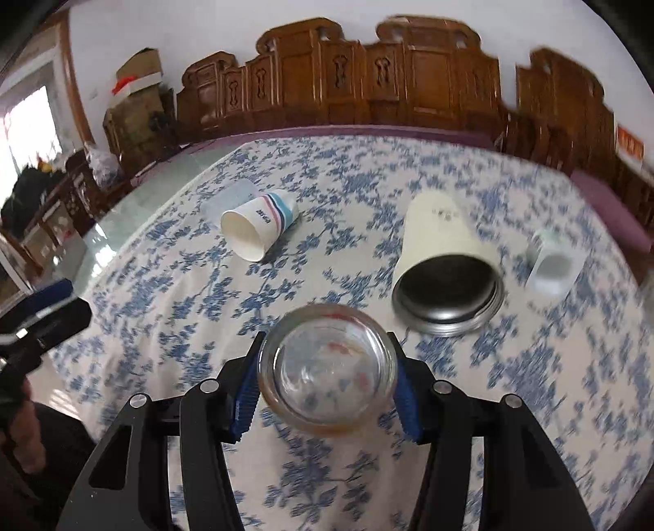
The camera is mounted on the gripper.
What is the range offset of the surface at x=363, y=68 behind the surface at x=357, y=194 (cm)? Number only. 56.4
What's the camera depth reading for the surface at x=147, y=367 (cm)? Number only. 21.0
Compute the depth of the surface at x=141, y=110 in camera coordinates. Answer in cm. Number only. 117.3
